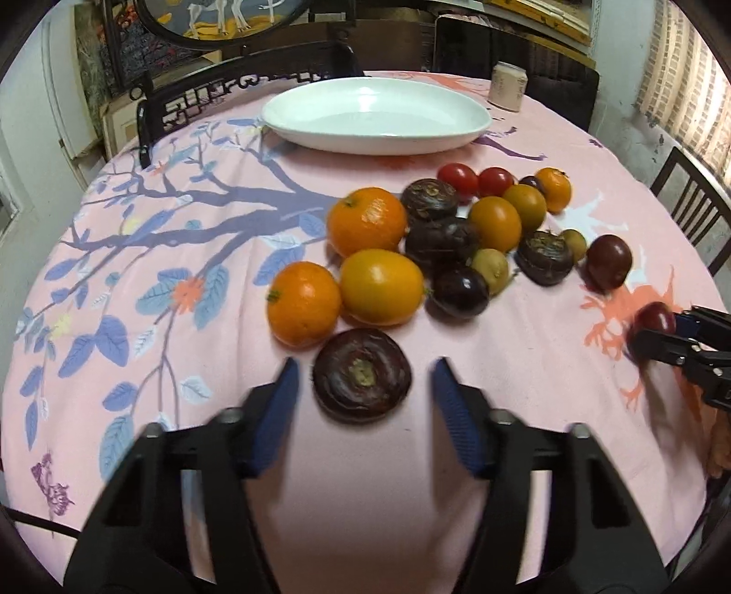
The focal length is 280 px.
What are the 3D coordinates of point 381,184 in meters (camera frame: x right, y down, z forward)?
(0.012, -0.082, 0.209)

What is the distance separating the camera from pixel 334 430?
10.8cm

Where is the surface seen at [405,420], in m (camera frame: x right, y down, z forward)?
(0.017, 0.056, 0.111)

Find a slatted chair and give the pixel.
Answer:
(689, 201)

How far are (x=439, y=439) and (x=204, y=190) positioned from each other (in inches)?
10.12

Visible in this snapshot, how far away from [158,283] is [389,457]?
174mm

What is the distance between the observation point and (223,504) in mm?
42

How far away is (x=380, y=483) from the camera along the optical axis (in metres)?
0.095

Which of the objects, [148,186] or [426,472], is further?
[148,186]

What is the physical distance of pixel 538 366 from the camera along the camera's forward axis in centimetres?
12.1

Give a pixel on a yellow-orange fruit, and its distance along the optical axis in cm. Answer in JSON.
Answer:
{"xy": [381, 287], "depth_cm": 12.1}

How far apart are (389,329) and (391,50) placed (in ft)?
3.981

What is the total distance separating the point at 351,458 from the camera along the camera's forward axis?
10.1 cm

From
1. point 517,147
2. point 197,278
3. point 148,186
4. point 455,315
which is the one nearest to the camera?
point 455,315

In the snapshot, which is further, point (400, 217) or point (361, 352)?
point (400, 217)

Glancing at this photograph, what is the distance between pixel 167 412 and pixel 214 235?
0.122m

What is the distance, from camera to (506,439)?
6.4 cm

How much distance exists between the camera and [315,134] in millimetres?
192

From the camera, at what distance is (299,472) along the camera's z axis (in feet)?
0.314
